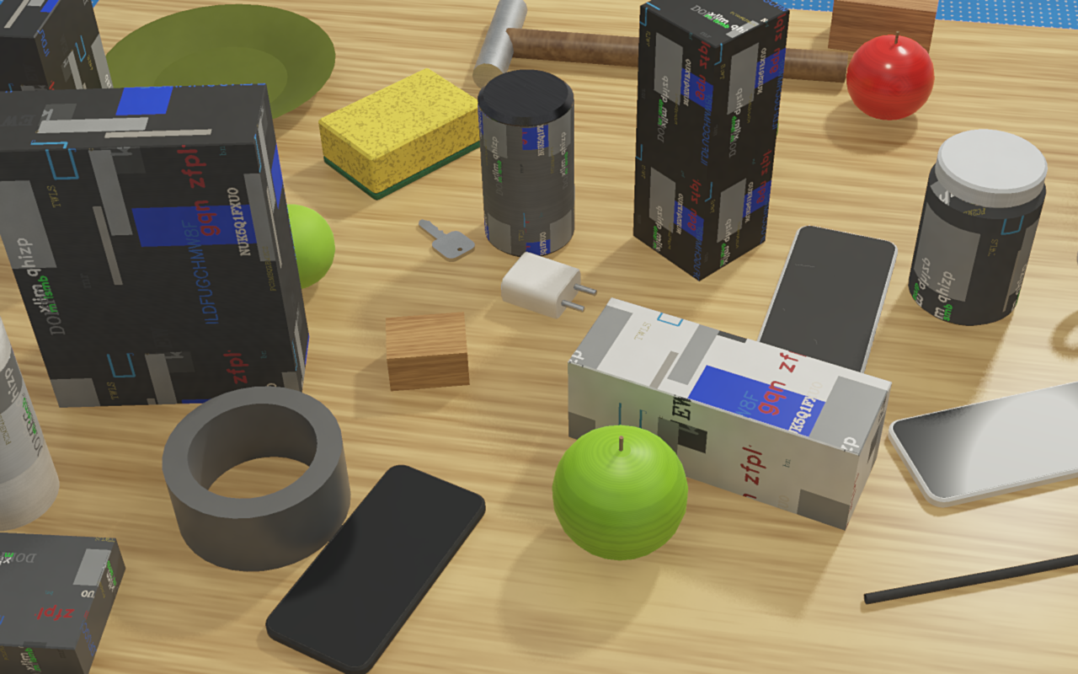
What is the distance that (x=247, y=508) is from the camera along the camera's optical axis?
841 mm

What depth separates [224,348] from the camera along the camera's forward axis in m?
0.94

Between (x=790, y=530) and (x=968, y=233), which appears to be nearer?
(x=790, y=530)

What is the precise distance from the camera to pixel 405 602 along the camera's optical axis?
84.0 centimetres

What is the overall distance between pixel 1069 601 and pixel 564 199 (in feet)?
1.40

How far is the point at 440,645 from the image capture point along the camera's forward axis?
2.717 feet

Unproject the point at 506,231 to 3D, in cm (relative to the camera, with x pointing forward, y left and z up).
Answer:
(105.6, 2.3, 7.5)

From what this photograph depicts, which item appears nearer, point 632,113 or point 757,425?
point 757,425

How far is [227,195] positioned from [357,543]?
0.22 meters

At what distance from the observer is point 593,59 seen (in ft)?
4.08

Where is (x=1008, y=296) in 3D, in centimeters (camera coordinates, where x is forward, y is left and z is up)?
(99.3, -31.4, 2.7)

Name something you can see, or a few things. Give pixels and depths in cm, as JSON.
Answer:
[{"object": "box", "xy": [707, 127], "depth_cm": 96.2}, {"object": "can", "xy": [527, 162], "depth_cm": 101.0}]

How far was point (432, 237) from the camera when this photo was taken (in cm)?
109.1

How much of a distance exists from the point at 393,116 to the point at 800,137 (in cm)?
32.0

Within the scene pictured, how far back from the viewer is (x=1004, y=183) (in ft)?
3.07

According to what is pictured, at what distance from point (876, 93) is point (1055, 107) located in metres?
0.16

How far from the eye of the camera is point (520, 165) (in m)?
1.01

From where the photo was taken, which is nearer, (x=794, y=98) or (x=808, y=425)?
(x=808, y=425)
